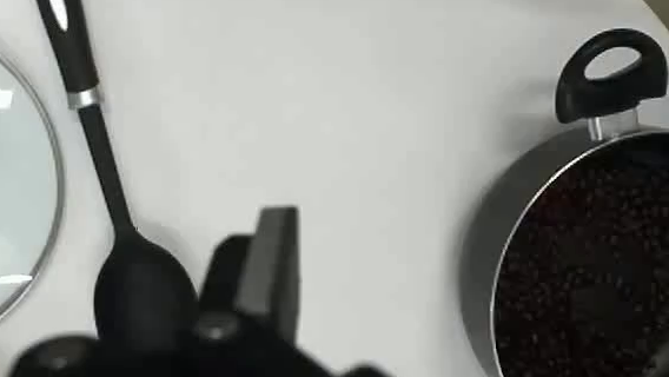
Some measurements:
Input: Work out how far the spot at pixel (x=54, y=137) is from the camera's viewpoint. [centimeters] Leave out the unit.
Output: 62.8
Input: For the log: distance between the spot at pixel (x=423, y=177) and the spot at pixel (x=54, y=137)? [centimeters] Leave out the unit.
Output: 27.5
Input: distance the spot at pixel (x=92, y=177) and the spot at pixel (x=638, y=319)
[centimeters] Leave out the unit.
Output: 44.5
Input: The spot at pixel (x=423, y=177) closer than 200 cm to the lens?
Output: yes
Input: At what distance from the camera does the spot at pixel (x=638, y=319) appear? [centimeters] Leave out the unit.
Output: 70.3
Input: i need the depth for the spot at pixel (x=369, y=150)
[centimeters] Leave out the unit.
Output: 66.1
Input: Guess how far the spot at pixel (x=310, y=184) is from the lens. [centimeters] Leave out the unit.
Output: 65.9
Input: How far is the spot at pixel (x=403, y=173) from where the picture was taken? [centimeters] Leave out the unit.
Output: 66.8
